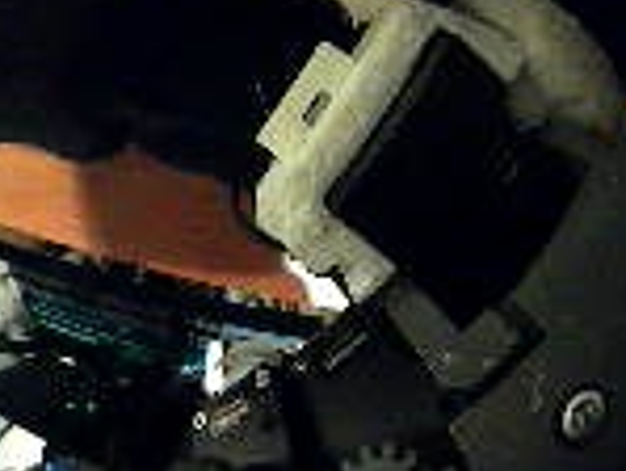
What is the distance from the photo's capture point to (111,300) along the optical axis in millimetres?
374

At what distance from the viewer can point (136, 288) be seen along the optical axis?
39.3cm

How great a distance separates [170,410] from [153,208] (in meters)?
0.433

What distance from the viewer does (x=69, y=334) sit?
1.374ft

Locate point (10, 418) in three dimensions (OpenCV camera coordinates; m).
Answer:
(-0.392, 0.309, 0.297)

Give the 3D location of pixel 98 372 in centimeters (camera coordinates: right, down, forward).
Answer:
(-32.8, 25.1, 43.9)

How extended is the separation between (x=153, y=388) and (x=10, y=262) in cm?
32.2

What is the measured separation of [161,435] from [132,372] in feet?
0.379

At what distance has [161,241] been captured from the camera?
26.0 cm

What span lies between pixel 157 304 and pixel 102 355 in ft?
0.614

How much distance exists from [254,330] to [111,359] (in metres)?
0.271

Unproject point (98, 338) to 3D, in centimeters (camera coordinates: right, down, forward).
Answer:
(-31.5, 18.1, 41.9)

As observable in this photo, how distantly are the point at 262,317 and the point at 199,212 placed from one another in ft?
0.691

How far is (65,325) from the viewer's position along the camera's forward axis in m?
0.408

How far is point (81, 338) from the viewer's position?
0.422 meters

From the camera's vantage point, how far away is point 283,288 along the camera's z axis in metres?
0.291

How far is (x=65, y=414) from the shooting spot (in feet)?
1.223

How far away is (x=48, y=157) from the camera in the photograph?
8.12 inches
